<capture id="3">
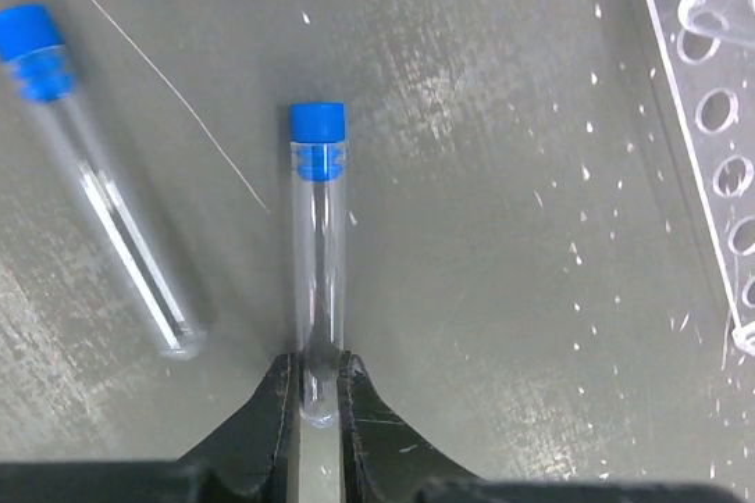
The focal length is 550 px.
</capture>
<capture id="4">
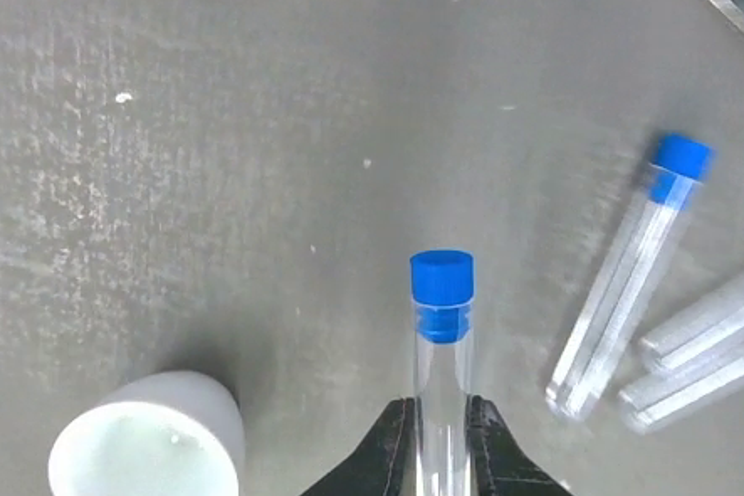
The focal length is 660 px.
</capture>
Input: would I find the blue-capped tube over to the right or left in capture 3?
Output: Left
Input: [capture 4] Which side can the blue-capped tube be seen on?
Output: Right
